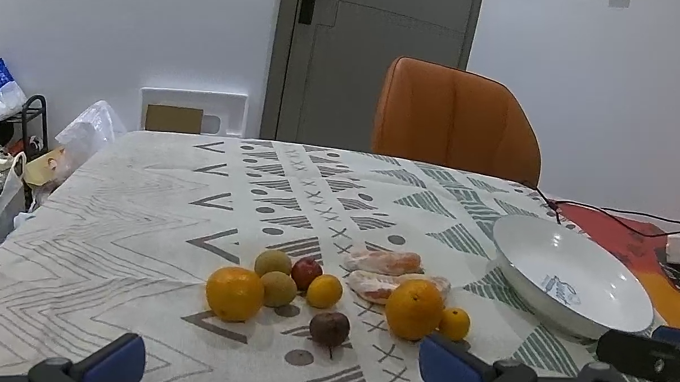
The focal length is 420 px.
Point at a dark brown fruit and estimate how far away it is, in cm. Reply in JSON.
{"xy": [331, 327], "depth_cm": 26.2}
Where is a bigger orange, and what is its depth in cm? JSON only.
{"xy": [415, 304], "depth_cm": 27.0}
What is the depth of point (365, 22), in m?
1.575
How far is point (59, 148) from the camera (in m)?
1.549
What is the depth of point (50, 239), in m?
0.310
